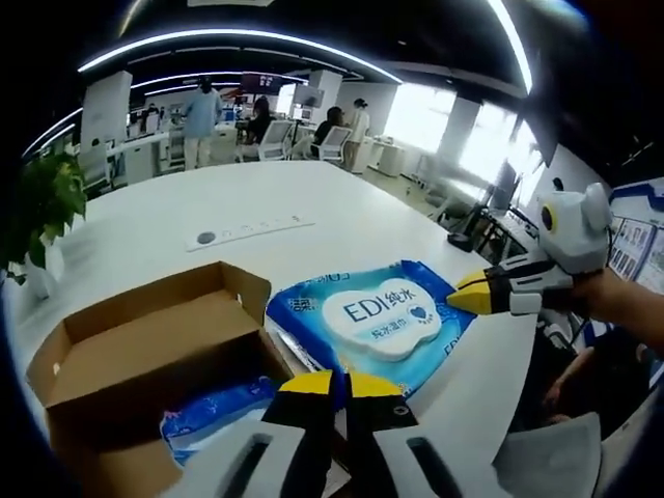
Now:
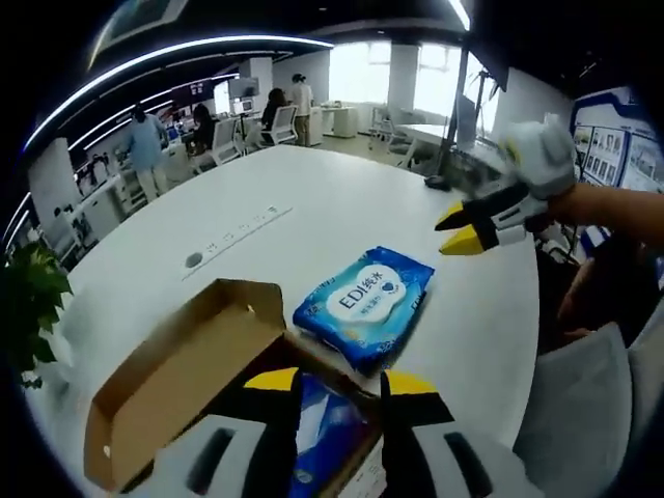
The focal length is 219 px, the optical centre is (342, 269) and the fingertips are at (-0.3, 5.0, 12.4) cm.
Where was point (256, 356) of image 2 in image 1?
[225, 341]
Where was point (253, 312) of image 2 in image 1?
[240, 303]
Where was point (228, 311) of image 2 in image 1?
[218, 294]
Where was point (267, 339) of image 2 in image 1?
[240, 330]
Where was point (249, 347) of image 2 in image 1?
[221, 331]
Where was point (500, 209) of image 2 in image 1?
[521, 274]
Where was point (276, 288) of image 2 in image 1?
[268, 287]
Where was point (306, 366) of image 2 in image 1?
[270, 369]
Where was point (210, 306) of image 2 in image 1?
[203, 284]
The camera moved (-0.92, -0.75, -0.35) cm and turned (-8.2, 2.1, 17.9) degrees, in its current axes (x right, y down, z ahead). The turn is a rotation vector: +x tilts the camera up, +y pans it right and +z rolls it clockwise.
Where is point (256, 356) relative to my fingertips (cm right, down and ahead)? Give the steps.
Match in image 1: (225, 341)
Lens distortion: too large to triangulate
Estimated depth ≈ 15.4 cm
Right of the camera ≈ -6.8 cm
Down from the camera ≈ 6.8 cm
From the fingertips = (right, down, depth) - fingertips = (-6.8, 6.8, 15.4) - (-0.3, 5.0, 12.4) = (-6.5, 1.8, 3.0) cm
Is that point where the fingertips would close? no
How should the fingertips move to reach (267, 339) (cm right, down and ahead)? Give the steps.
Match in image 1: (240, 330)
Lens distortion: too large to triangulate
Estimated depth ≈ 16.8 cm
Right of the camera ≈ -6.3 cm
Down from the camera ≈ 5.8 cm
From the fingertips = (right, down, depth) - fingertips = (-6.3, 5.8, 16.8) - (-0.3, 5.0, 12.4) = (-6.0, 0.8, 4.4) cm
Is that point where the fingertips would close? no
